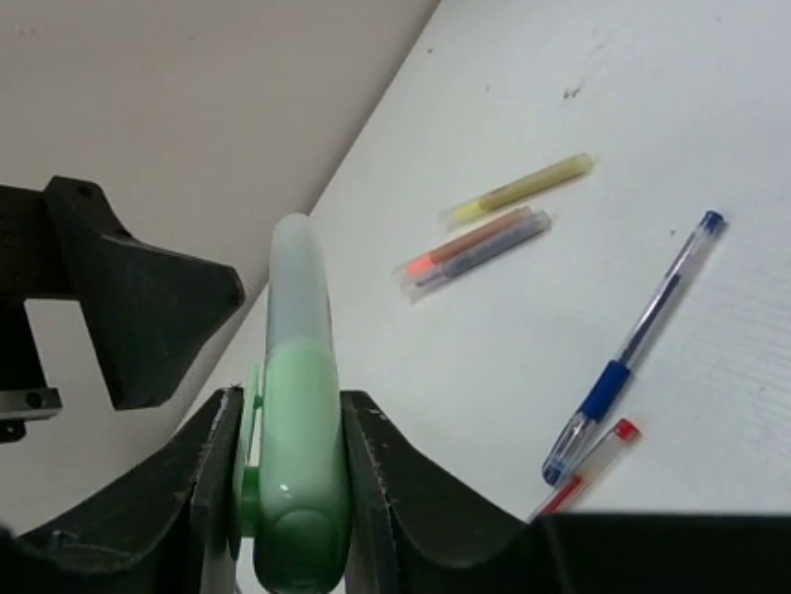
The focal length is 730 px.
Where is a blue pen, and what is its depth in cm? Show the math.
Position in the image: (566, 452)
Edges: (549, 481), (714, 212)
Span in pixels = sqrt((714 - 549)**2 + (481 - 212)**2) = 316 px
Physical span ~ 15.0 cm
Distance = focal length * physical span / span in pixels = 730 * 15.0 / 316 = 34.7 cm
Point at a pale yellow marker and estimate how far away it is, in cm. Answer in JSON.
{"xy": [576, 166], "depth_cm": 44.0}
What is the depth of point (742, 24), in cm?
39.3
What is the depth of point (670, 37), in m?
0.437
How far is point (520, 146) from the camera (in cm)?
50.5
